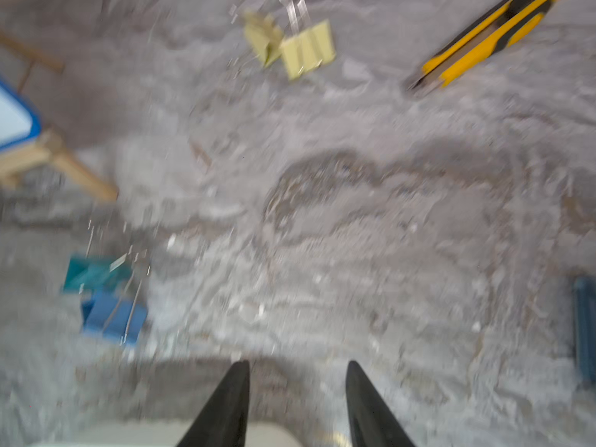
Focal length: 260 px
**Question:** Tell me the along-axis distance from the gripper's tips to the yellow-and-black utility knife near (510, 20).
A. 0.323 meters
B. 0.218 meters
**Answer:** B. 0.218 meters

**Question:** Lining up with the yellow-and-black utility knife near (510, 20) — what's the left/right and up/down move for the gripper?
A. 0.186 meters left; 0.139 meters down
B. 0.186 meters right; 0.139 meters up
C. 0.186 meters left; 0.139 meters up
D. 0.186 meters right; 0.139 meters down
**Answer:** B. 0.186 meters right; 0.139 meters up

